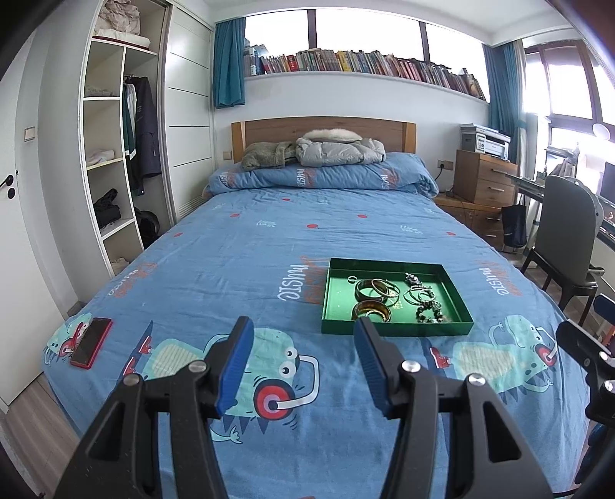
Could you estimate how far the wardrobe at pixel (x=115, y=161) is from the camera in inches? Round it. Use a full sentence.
The distance from the camera to the wardrobe at pixel (x=115, y=161) is 36 in.
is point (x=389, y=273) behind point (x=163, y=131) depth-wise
No
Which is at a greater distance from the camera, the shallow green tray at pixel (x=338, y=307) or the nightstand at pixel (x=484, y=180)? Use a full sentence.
In terms of distance to the camera, between the shallow green tray at pixel (x=338, y=307) and the nightstand at pixel (x=484, y=180) the larger belongs to the nightstand.
